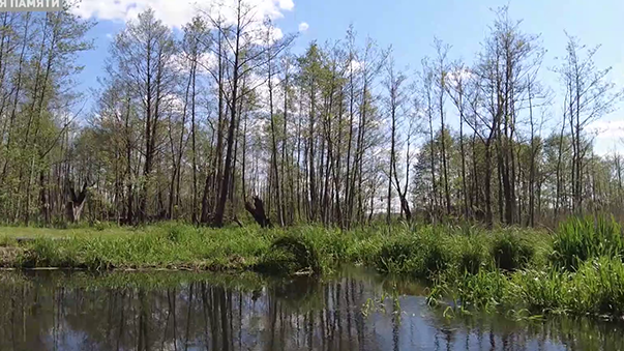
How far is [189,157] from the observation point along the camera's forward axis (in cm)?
2907

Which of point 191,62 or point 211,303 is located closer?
point 211,303

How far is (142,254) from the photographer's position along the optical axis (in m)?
12.0

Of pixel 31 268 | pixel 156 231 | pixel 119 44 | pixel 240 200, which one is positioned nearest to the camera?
pixel 31 268

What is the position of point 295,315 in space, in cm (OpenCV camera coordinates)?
(-25, 210, 716)

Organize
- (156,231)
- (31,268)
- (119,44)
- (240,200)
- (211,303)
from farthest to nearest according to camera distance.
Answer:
(240,200) > (119,44) > (156,231) > (31,268) > (211,303)

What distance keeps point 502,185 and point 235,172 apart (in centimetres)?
1792

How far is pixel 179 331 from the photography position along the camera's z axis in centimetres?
609

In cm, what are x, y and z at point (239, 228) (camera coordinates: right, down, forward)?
(-255, 185, 1666)

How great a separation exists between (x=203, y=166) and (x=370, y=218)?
11.5m

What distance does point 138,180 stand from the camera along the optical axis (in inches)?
941

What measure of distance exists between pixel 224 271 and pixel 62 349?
624cm

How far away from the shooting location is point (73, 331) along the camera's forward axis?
238 inches

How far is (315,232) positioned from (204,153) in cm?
2129

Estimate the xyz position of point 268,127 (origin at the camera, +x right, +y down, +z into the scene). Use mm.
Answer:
(-2565, -2795, 28010)

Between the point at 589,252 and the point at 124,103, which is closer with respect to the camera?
the point at 589,252

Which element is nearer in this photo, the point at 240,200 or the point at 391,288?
the point at 391,288

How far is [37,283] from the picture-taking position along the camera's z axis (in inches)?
379

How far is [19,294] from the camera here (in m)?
8.39

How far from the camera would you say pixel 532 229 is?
492 inches

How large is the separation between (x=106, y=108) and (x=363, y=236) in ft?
65.7

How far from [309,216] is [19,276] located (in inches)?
799

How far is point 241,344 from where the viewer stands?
5.60m
